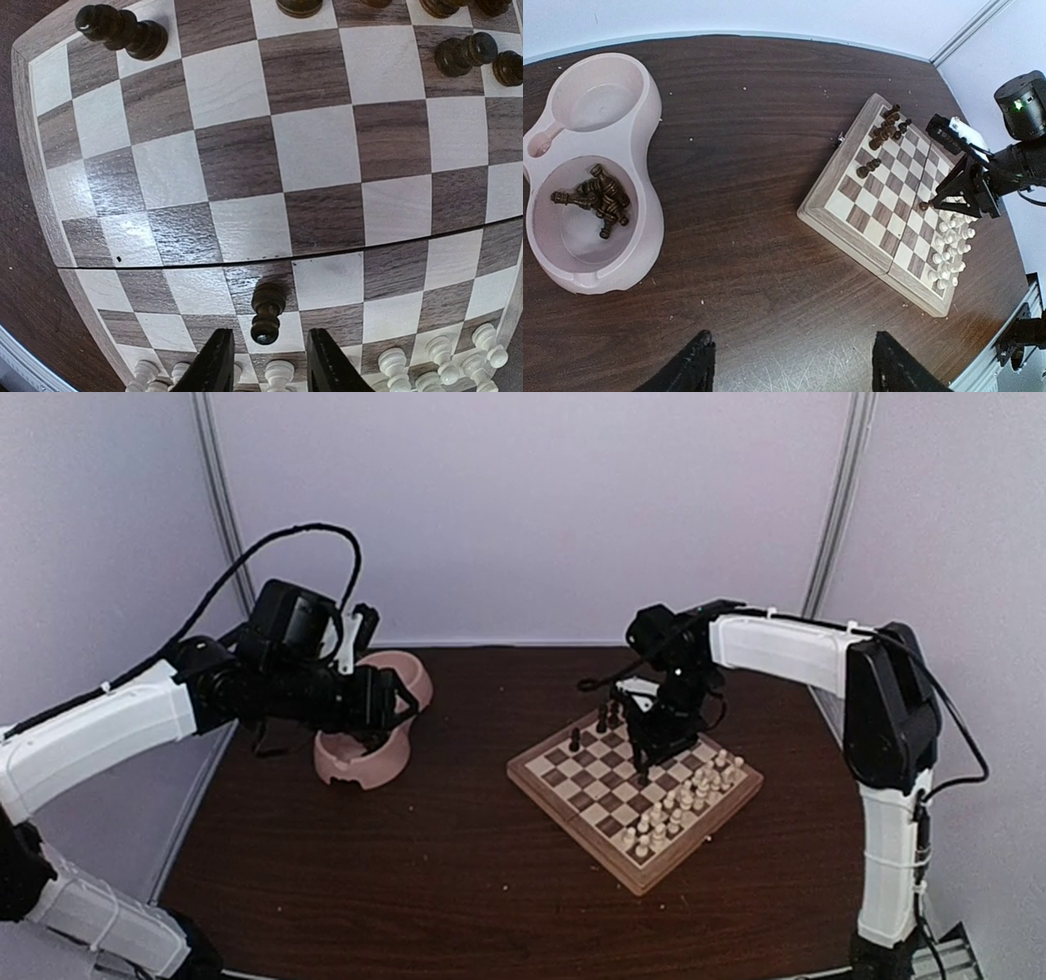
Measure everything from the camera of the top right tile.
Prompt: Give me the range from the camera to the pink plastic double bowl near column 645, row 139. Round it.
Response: 30 centimeters

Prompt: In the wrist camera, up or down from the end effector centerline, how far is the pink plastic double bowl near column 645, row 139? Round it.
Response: up 4 centimeters

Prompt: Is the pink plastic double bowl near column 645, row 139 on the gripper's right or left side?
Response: left

